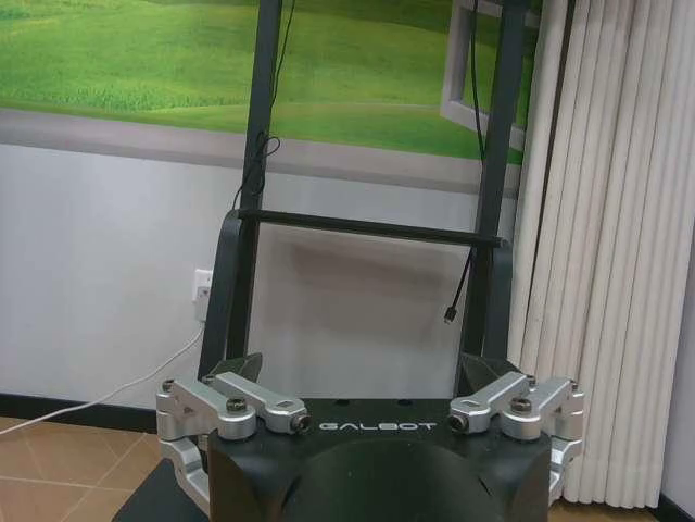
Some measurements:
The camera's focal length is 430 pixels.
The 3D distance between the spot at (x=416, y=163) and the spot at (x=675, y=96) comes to 22 in.
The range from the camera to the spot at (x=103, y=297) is 42 in.
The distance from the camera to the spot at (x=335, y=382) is 43 in.
